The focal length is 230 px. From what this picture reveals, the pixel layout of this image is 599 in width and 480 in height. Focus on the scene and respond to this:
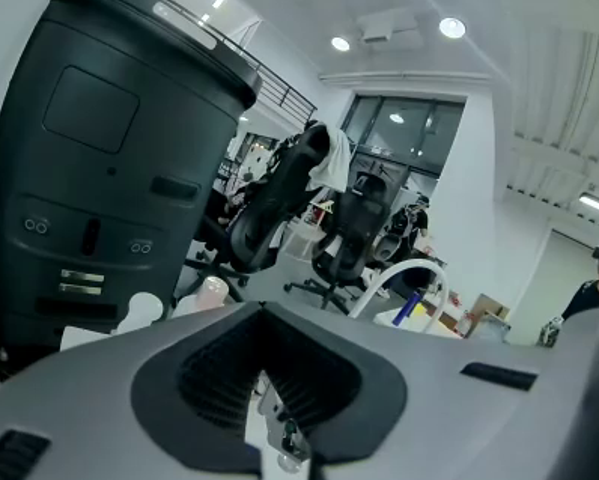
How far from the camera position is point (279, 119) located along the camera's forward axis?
19.287ft

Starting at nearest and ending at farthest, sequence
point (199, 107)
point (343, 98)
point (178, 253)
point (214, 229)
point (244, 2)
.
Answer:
1. point (199, 107)
2. point (178, 253)
3. point (214, 229)
4. point (244, 2)
5. point (343, 98)

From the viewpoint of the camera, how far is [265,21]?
13.678 feet

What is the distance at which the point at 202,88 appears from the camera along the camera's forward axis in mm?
372

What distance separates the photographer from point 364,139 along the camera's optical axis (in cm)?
571.4

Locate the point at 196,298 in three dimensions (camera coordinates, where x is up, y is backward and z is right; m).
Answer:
(-0.074, -0.257, -0.120)

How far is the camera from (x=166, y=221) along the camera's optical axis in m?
0.479

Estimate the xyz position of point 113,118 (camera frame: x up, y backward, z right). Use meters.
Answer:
(0.207, -0.285, -0.333)

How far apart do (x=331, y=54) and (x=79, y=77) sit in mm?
6800

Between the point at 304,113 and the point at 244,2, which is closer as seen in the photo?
the point at 244,2

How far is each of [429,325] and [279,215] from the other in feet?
2.640

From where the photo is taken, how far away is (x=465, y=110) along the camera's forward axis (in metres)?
3.778

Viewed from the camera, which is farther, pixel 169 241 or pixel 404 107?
pixel 404 107

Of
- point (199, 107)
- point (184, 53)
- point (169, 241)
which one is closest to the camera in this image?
point (184, 53)

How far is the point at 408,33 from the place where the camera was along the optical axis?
3.378 meters

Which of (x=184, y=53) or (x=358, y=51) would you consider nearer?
(x=184, y=53)

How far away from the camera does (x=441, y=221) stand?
4170 mm

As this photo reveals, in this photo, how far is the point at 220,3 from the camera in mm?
3356

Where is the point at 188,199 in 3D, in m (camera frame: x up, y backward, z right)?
(0.091, -0.497, -0.265)

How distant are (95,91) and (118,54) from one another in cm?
7.8

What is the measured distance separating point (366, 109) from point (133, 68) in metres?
6.714

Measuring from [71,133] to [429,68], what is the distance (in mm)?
6157

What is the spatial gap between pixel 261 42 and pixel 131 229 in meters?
6.432
